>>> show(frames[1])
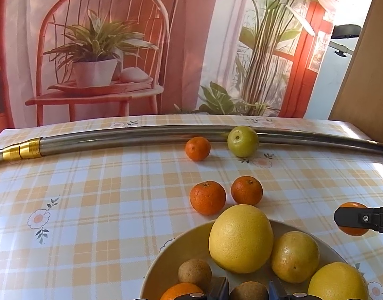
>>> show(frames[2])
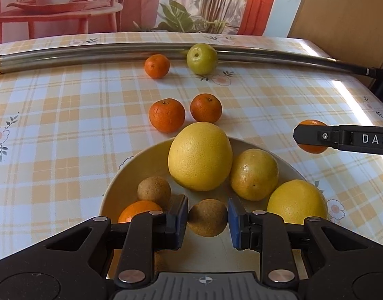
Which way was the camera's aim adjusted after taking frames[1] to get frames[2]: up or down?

down

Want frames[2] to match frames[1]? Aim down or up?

up

